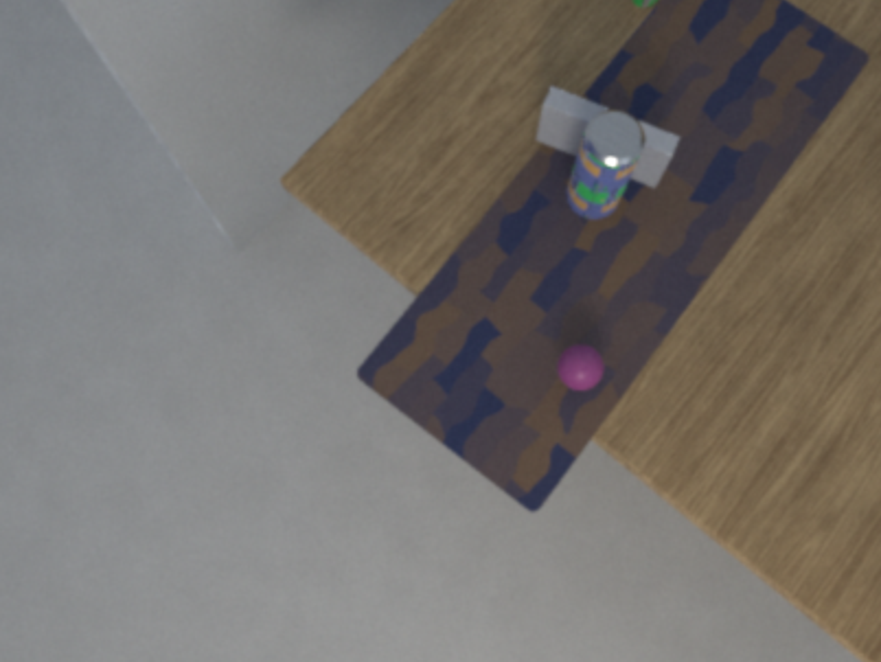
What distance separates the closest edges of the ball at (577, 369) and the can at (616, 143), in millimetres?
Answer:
Roughly 135 millimeters.
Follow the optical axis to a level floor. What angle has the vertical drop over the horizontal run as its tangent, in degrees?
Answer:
Roughly 76 degrees.
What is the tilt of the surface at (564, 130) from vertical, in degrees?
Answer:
Roughly 0 degrees.
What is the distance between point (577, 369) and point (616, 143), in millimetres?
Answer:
Roughly 204 millimeters.
